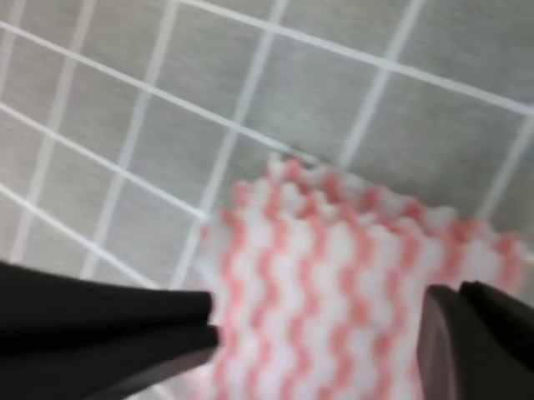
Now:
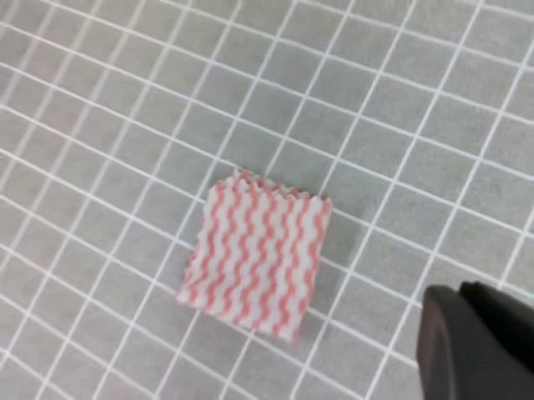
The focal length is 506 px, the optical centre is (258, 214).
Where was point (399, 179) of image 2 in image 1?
out of view
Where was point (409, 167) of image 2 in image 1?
out of view
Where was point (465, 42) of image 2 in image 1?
out of view
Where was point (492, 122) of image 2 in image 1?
out of view
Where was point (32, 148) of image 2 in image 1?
out of view
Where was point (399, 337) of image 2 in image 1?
out of view
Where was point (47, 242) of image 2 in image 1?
out of view
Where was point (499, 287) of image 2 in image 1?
out of view
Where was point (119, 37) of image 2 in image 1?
out of view
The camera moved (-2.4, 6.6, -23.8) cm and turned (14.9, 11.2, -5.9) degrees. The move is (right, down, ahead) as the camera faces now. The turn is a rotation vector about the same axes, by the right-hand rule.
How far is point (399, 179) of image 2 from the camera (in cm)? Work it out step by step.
Match in image 1: out of view, so can't triangulate
Estimated depth ~ 38.4 cm
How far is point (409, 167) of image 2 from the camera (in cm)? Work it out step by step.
Match in image 1: out of view, so can't triangulate
Estimated depth ~ 38.4 cm
